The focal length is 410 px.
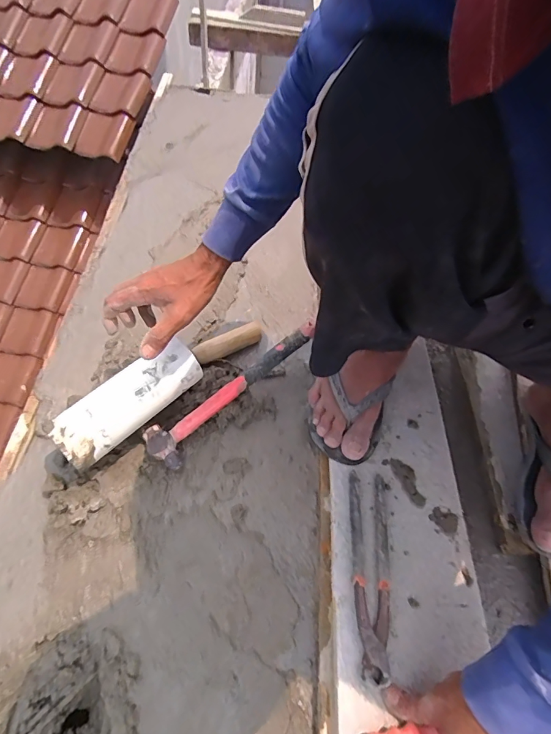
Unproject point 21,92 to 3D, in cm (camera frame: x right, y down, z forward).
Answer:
(-127.8, -138.2, 204.8)

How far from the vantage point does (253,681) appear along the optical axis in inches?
17.44

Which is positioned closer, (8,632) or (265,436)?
(8,632)

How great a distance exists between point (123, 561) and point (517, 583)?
489 millimetres

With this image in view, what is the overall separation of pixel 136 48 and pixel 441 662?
2533mm

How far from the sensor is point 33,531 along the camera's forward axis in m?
0.511

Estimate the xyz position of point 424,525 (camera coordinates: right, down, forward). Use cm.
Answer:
(18.6, 19.8, 50.9)

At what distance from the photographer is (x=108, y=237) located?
0.807 m

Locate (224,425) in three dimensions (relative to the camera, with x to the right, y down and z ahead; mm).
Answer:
(-75, 87, 606)

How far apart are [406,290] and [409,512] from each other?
358mm

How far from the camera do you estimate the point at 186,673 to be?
44.5 cm

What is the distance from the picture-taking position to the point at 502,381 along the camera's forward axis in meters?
0.663

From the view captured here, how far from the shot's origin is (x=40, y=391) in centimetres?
61.4

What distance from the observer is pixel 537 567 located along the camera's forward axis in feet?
1.689

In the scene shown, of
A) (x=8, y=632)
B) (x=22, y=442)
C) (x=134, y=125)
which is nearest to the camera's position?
(x=8, y=632)

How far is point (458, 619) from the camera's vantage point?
0.449 metres

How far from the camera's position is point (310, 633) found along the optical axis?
18.50 inches

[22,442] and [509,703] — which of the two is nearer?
[509,703]

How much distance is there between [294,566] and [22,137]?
251.2cm

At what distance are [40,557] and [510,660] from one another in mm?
504

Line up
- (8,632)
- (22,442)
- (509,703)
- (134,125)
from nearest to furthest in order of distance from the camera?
(509,703) → (8,632) → (22,442) → (134,125)

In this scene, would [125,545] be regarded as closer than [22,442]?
Yes

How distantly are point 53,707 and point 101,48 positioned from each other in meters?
2.453
